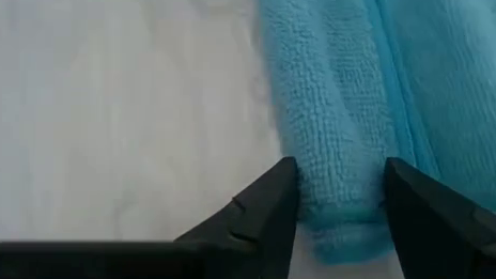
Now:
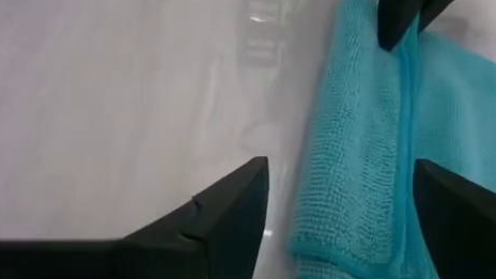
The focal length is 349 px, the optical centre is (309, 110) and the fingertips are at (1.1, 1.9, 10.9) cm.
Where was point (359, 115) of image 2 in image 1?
[315, 28]
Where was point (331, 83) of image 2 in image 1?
[269, 5]
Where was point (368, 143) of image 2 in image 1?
[337, 58]
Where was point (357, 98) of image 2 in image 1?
[305, 8]
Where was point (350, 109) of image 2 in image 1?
[300, 27]
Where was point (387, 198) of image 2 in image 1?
[384, 119]
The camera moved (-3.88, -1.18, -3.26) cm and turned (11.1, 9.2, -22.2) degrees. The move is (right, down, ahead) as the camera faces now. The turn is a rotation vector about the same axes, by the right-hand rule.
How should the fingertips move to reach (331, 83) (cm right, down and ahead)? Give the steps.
Match in image 1: (269, 5)
Lens distortion: small
Without the rotation = (269, 5) rotated by (-11.1, -9.2, 22.2) degrees = (245, 55)
Shift in x = 245 − 331 = -86 px
Pixels from centre = 245 − 309 = -64 px
Depth = (focal length × move right − pixels from centre × move ahead) / shift = (349 × (-3.88) − (-64) × (-3.26)) / (-86) = (-1354.12 − 208.64) / (-86) = -1562.76 / (-86) = 18.2 cm
Right of the camera = (x − centre x) × depth / focal length = (331 − 309) × 18.2 / 349 = 1.1 cm
Down from the camera = (y − centre y) × depth / focal length = (83 − 110) × 18.2 / 349 = -1.4 cm
Offset = (right, down, depth) − fingertips = (1.1, -1.4, 18.2) − (1.1, 1.9, 10.9) = (0.0, -3.3, 7.3) cm
Would closing now pinch that exact spot? no
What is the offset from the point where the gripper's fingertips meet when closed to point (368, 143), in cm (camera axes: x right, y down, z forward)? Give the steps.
Match in image 1: (337, 58)
Lens distortion: small
Without the rotation = (337, 58) rotated by (-11.1, -9.2, 22.2) degrees = (287, 128)
Shift in x = 287 − 368 = -81 px
Pixels from centre = 287 − 309 = -22 px
Depth = (focal length × move right − pixels from centre × move ahead) / shift = (349 × (-3.88) − (-22) × (-3.26)) / (-81) = (-1354.12 − 71.72) / (-81) = -1425.84 / (-81) = 17.6 cm
Right of the camera = (x − centre x) × depth / focal length = (368 − 309) × 17.6 / 349 = 3.0 cm
Down from the camera = (y − centre y) × depth / focal length = (143 − 110) × 17.6 / 349 = 1.7 cm
Offset = (right, down, depth) − fingertips = (3.0, 1.7, 17.6) − (1.1, 1.9, 10.9) = (1.9, -0.2, 6.7) cm
Would closing now pinch that exact spot? no
